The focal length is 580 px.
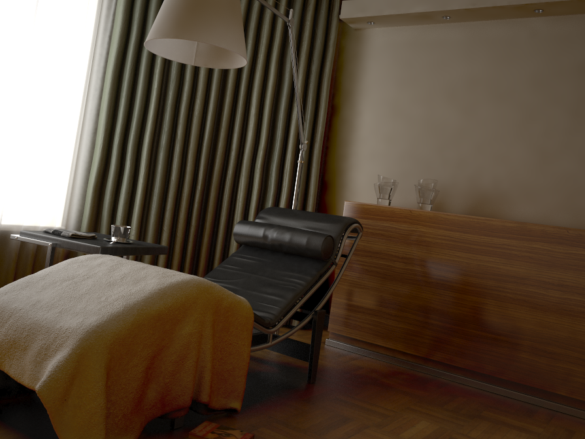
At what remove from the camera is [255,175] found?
3.95 m

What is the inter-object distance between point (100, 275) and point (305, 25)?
2.56 metres

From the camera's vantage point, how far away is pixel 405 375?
10.4ft

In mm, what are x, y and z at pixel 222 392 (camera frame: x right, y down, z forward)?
(-261, 640, 2217)

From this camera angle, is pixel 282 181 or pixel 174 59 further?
pixel 282 181

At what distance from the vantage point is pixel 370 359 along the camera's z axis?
135 inches

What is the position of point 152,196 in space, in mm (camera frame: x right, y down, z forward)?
(-916, -151, 3779)

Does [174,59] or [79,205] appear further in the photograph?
[79,205]

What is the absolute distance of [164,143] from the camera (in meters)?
3.76

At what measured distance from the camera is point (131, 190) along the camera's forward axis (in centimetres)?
375

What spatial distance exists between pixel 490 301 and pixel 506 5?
68.0 inches

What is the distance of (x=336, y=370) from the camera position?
10.1 ft

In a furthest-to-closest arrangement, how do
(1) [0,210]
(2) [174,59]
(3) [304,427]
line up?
(1) [0,210]
(2) [174,59]
(3) [304,427]

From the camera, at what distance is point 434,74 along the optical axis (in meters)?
3.80

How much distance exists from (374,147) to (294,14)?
1.09 meters

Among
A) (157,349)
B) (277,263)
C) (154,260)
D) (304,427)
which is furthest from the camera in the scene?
(154,260)

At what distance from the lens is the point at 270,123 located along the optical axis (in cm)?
395

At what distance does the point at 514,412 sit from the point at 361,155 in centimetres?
193

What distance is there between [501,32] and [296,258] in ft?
6.53

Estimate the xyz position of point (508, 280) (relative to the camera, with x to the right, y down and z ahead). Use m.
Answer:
(1.13, 0.31, 3.06)

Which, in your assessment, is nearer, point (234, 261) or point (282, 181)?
point (234, 261)

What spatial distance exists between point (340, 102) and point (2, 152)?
7.39 ft

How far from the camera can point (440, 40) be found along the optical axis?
12.4 ft
